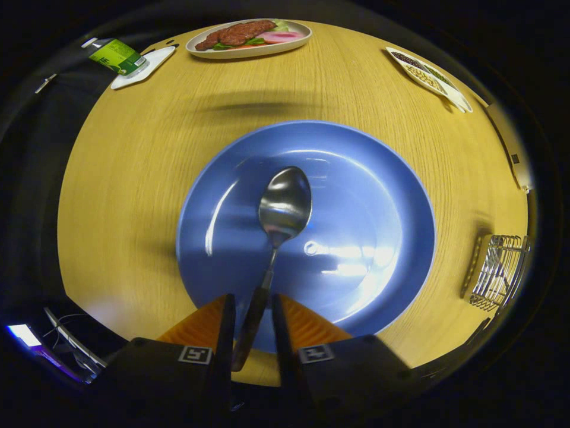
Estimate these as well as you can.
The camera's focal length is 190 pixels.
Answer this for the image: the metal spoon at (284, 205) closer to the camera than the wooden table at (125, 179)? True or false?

true

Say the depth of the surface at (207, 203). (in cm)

14.5 centimeters

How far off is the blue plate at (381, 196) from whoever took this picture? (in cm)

15.4 centimeters

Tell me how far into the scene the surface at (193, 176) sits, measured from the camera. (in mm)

169 millimeters

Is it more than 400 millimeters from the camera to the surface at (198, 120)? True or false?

false

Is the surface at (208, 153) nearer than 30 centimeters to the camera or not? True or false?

true

